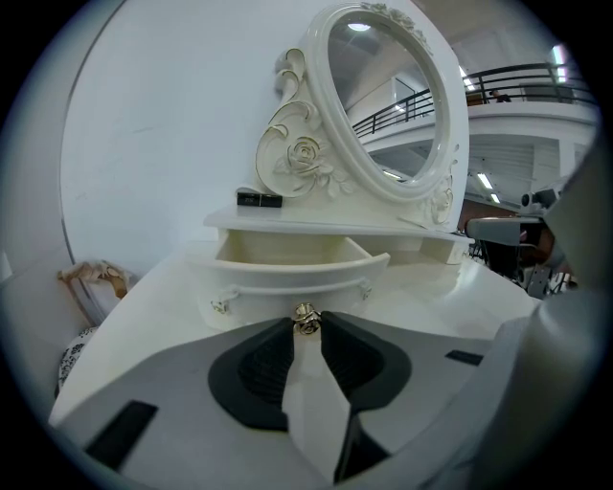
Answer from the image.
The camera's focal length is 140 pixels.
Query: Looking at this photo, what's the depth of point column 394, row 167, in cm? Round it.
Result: approximately 33 centimetres
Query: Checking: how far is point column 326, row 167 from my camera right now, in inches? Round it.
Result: approximately 10 inches
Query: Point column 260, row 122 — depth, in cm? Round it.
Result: approximately 20 centimetres
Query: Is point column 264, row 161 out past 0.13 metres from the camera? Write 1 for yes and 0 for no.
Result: 1
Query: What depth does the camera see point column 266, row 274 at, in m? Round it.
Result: approximately 0.10 metres
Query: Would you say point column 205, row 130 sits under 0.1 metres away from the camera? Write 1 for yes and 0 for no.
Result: 0
